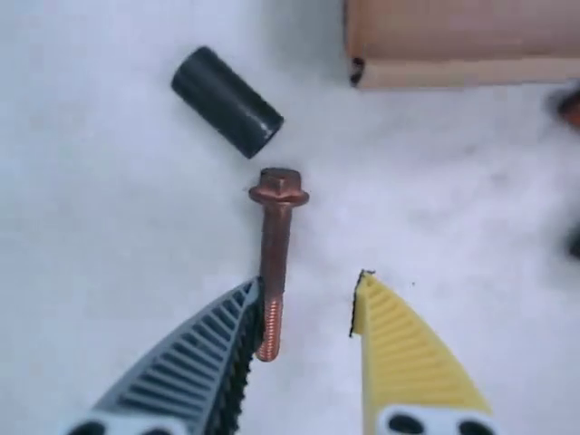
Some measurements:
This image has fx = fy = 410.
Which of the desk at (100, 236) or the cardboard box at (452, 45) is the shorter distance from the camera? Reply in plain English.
When the desk at (100, 236) and the cardboard box at (452, 45) are compared by distance to the camera, the closer is the cardboard box.
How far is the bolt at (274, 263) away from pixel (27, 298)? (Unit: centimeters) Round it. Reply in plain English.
The distance separating the bolt at (274, 263) and pixel (27, 298) is roughly 11 centimeters.
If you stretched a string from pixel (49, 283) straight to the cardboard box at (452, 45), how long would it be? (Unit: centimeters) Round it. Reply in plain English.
In the real scene, pixel (49, 283) and the cardboard box at (452, 45) are separated by 18 centimeters, point to point.
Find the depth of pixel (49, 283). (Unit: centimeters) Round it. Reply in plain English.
The distance between the lens and pixel (49, 283) is 17 centimeters.
